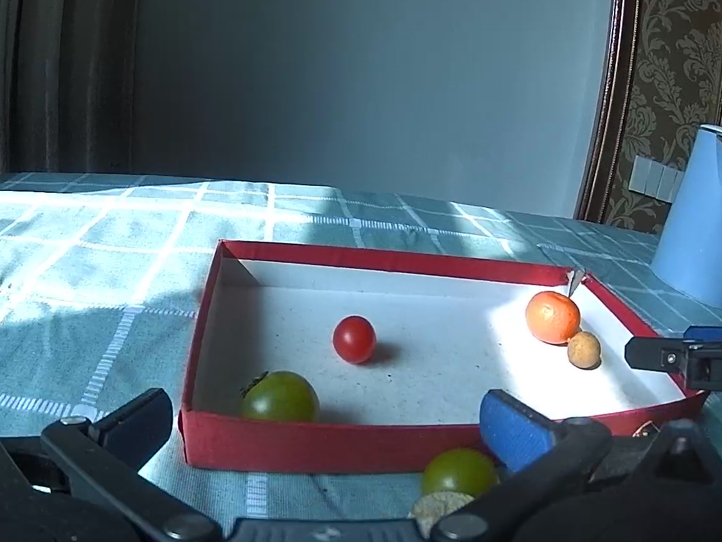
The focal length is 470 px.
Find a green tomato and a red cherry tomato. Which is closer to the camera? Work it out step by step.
Green tomato: pixel (280, 397), depth ~ 19.6 cm
Red cherry tomato: pixel (353, 340), depth ~ 26.7 cm
Depths: 19.6 < 26.7
Answer: green tomato
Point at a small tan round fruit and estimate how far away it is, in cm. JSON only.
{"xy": [584, 350], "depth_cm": 29.3}
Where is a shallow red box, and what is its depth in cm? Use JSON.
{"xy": [315, 443], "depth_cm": 18.3}
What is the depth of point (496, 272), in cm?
38.0
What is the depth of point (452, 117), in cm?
109.9
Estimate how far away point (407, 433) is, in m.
0.185
